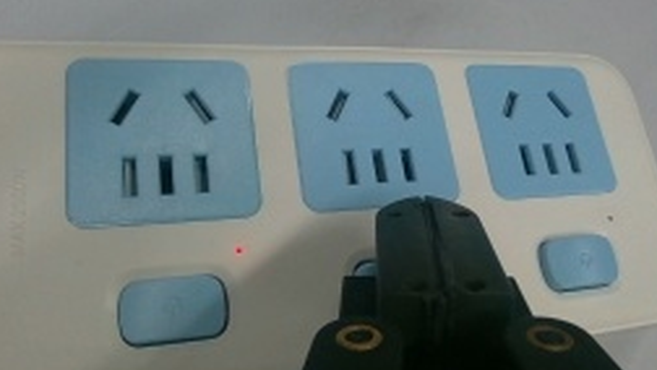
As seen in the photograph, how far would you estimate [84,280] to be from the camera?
9.9cm

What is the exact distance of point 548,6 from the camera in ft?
0.626

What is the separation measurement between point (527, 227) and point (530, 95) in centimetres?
3.4

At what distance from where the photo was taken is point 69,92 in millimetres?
111

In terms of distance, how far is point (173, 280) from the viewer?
0.102m

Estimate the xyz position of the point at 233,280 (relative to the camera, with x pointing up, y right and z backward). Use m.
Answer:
(-0.017, -0.017, -0.104)

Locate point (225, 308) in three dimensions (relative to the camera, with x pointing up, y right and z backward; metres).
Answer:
(-0.022, -0.018, -0.102)

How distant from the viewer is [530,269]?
11.8 cm

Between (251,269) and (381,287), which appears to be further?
(251,269)

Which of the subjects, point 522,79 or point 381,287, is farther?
point 522,79

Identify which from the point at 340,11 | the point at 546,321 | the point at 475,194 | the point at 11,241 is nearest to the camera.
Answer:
the point at 546,321

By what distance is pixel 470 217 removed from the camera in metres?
0.091

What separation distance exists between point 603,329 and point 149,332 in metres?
0.092

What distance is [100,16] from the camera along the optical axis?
15.4 cm

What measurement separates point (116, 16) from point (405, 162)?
89 millimetres

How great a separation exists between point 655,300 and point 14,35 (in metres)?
0.166

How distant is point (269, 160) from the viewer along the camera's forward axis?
0.373ft

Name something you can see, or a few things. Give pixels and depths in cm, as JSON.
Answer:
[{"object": "red indicator light", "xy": [241, 248], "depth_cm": 10.6}]
